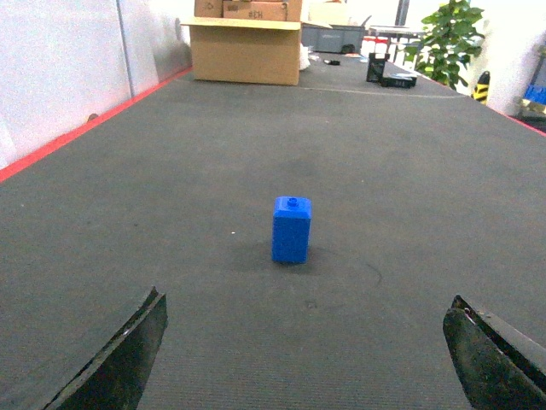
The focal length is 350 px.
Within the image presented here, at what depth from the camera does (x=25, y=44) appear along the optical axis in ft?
2.406

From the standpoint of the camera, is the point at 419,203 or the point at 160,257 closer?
the point at 160,257

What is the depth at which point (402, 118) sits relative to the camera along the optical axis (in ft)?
3.595

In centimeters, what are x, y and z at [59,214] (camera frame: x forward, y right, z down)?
(52.8, -34.1, 0.2)

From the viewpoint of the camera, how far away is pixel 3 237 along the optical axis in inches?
18.58

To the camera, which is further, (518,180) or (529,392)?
(518,180)

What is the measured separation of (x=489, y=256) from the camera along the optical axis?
0.476 m

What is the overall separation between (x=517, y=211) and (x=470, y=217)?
0.101 m

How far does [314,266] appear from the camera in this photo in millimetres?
441

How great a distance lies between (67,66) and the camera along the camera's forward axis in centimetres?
87.2

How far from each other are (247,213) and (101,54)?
0.822m

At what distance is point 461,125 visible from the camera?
3.493 feet

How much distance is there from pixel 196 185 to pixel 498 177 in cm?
62.5

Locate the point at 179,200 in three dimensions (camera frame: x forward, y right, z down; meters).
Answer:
(0.581, -0.171, -0.022)

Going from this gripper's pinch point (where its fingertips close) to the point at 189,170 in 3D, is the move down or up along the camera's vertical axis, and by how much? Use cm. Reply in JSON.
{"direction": "up", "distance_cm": 10.8}

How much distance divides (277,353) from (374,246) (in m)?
0.224

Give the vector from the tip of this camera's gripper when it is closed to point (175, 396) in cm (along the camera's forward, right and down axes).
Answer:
(18.9, -9.8, 13.2)

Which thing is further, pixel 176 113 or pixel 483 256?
pixel 176 113

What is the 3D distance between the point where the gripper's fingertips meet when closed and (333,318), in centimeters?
28.7

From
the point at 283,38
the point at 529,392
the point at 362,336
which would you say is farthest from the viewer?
the point at 283,38

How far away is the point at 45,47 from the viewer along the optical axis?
79.2 centimetres

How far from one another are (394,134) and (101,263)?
79.8cm

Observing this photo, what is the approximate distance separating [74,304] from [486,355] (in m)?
0.403

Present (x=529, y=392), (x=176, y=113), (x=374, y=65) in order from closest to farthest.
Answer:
(x=529, y=392)
(x=176, y=113)
(x=374, y=65)

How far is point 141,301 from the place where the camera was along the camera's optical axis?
108 mm

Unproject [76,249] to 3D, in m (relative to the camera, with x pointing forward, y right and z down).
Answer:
(0.454, -0.271, 0.048)

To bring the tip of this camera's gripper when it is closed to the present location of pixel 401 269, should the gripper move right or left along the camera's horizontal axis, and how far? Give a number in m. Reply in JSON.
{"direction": "right", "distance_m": 0.146}
